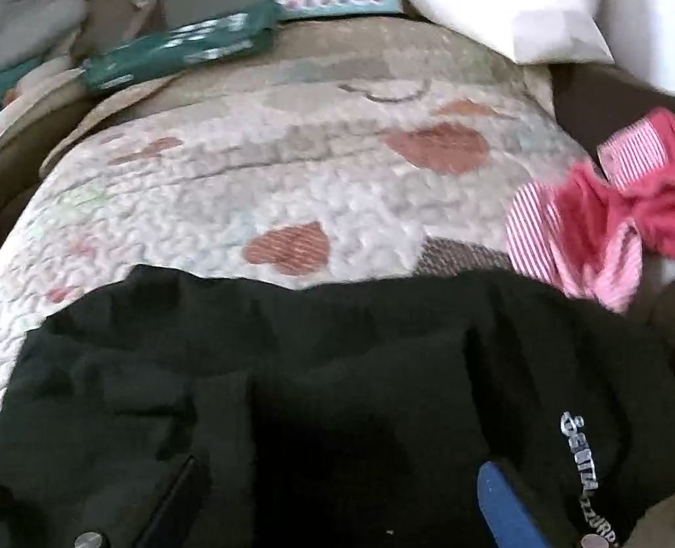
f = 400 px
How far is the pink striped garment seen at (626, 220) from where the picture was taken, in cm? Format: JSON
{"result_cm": 23.0}
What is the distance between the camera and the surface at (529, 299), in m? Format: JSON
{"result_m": 0.166}
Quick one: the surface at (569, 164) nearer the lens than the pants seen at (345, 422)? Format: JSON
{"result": false}
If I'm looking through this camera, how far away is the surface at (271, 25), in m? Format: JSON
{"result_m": 0.526}
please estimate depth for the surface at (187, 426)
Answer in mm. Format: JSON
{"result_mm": 160}
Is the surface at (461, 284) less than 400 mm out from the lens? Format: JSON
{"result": true}
